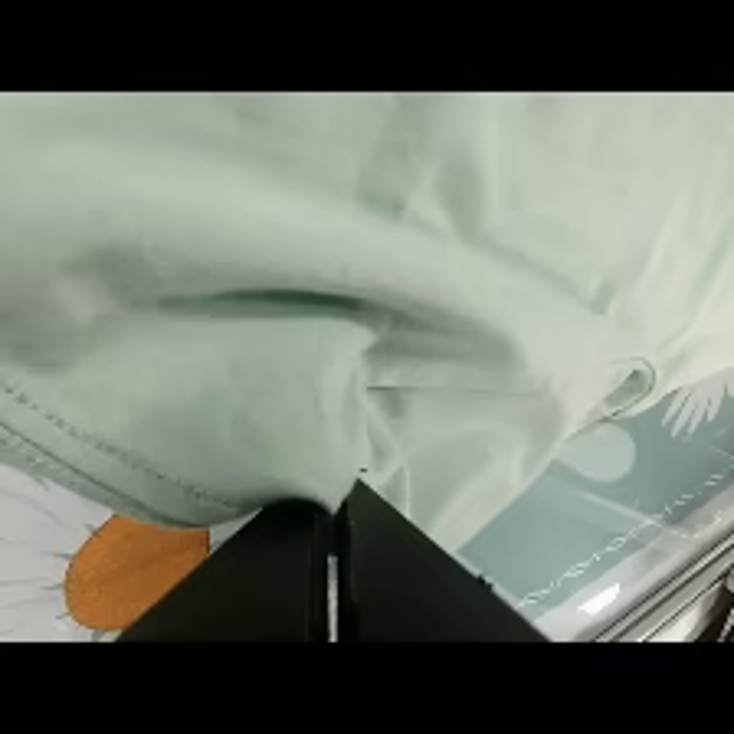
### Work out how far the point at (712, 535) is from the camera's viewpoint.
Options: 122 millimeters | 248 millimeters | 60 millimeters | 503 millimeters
503 millimeters

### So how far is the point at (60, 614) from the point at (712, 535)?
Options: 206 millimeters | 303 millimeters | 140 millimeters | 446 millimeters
446 millimeters

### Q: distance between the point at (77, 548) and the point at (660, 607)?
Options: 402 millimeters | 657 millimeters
402 millimeters

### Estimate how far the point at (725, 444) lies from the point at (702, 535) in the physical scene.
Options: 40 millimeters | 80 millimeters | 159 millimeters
80 millimeters

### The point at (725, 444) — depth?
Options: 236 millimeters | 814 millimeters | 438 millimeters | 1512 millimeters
438 millimeters

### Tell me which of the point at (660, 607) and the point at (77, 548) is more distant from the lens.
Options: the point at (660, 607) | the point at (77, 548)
the point at (660, 607)

